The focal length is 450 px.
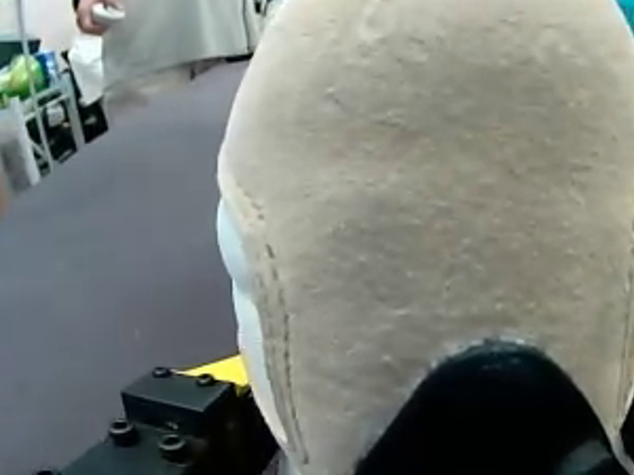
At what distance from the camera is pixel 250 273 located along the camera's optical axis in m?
0.068

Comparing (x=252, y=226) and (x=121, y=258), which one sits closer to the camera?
(x=252, y=226)

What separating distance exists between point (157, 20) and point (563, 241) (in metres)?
0.980

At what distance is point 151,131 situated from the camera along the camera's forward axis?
1.523ft

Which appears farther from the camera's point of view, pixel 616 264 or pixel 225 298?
pixel 225 298

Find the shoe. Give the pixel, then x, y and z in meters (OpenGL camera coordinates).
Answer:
(444, 180), at (0.017, 0.007, -0.056)

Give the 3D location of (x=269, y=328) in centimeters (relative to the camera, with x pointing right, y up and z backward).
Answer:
(-0.8, -1.4, -6.9)

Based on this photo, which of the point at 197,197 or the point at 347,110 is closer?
the point at 347,110

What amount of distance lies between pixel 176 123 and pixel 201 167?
16.9cm

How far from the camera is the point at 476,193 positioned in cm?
5.5

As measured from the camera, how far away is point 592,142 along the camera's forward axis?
2.04 inches

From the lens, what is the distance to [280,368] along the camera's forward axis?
70 millimetres

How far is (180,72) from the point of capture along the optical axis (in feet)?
2.961

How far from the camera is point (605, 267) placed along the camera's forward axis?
55 millimetres

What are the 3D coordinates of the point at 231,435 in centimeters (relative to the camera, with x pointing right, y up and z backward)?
(-2.0, -4.0, -8.5)

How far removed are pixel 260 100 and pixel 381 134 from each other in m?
0.020

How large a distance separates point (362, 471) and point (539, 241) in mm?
47

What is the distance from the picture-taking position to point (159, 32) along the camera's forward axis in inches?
33.28
